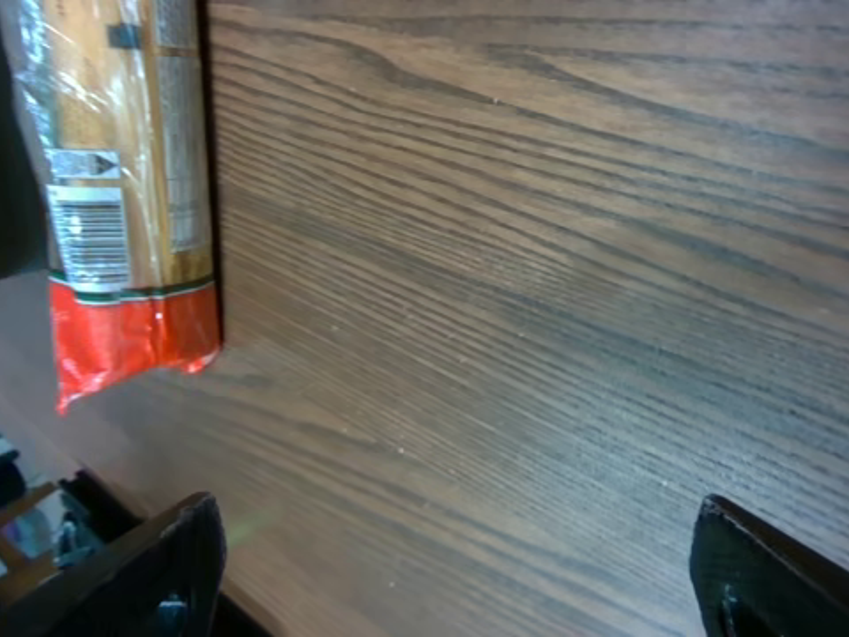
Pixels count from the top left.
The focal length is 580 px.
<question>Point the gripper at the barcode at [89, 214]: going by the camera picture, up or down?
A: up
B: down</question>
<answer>A</answer>
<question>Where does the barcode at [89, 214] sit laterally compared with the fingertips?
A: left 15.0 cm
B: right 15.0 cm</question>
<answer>A</answer>
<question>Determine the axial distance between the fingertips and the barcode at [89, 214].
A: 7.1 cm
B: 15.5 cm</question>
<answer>B</answer>
